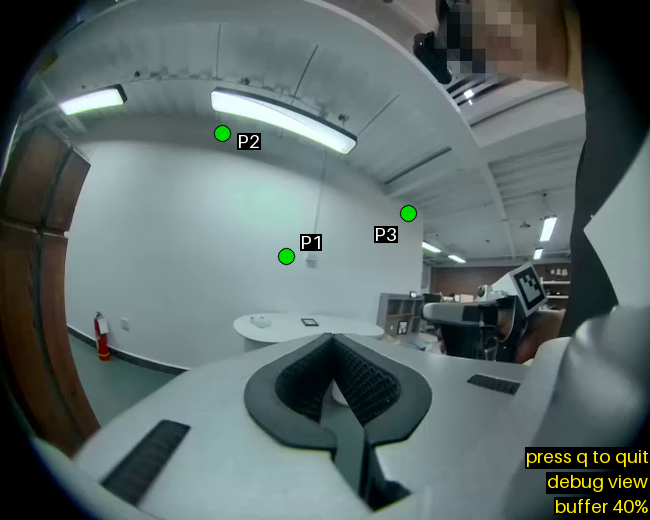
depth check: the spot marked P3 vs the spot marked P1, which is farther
The spot marked P3

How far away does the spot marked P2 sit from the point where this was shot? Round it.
~108 centimeters

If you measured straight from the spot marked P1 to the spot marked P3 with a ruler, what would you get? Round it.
~190 centimeters

